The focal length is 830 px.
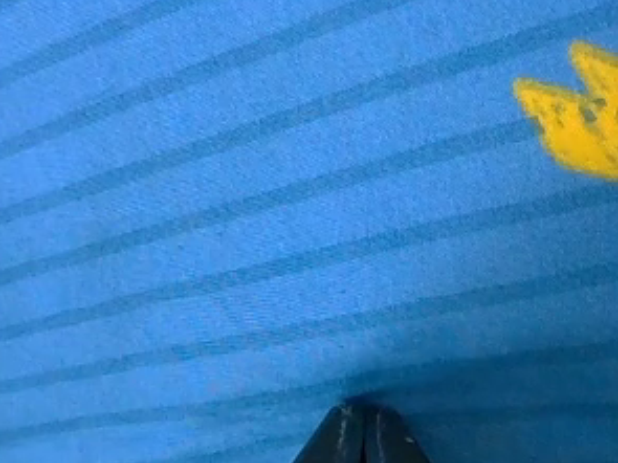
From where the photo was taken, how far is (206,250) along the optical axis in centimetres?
14.7

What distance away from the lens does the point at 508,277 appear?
0.408 ft

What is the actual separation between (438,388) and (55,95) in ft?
0.277

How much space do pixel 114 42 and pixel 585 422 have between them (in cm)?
9.9

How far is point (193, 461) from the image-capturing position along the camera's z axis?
0.536 ft

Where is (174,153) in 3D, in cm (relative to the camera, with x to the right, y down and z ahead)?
(-2.3, -1.3, 14.4)

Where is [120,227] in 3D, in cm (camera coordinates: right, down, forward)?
(-3.4, -0.1, 15.4)

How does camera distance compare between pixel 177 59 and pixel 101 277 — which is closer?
pixel 177 59

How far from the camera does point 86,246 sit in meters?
0.159

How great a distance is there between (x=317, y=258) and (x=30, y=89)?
6.1cm

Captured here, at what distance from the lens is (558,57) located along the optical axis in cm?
11.2

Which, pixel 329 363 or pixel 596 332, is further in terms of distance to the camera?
pixel 329 363

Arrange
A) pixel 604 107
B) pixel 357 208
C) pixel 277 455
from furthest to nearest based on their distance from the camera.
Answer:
pixel 277 455 > pixel 357 208 > pixel 604 107

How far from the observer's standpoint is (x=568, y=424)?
12.7 centimetres

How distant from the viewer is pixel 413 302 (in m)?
0.132

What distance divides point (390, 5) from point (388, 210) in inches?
1.20

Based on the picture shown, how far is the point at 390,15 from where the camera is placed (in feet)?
0.397

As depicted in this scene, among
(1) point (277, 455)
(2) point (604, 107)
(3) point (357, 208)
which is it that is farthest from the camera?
(1) point (277, 455)

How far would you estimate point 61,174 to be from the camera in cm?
15.6

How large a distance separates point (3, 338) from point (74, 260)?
0.096 ft

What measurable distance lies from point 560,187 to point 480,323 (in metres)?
0.025

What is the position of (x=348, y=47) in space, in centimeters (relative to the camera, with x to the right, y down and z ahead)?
(0.6, -2.7, 12.5)
